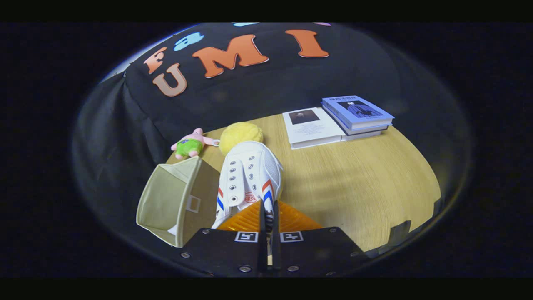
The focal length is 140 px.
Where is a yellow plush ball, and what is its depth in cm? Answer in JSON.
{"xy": [241, 135], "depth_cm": 39.9}
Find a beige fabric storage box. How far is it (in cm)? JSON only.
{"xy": [175, 200], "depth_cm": 29.7}
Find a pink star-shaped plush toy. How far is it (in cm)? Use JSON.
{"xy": [192, 143], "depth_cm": 50.2}
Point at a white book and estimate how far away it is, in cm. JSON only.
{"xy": [312, 127], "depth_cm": 46.2}
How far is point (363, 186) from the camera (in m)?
0.263
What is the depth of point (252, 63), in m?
0.512
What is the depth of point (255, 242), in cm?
6.3
